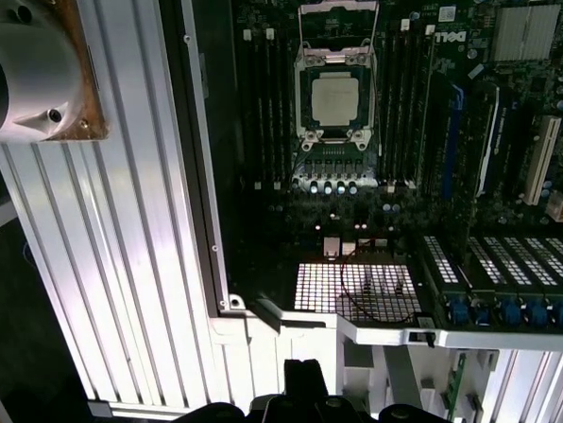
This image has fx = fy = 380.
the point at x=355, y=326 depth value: 11.4 in.
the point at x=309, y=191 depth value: 15.9 in.
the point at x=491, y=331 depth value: 11.0 in.
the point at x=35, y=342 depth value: 71.8 in.
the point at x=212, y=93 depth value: 10.9 in.
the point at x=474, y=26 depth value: 12.7 in.
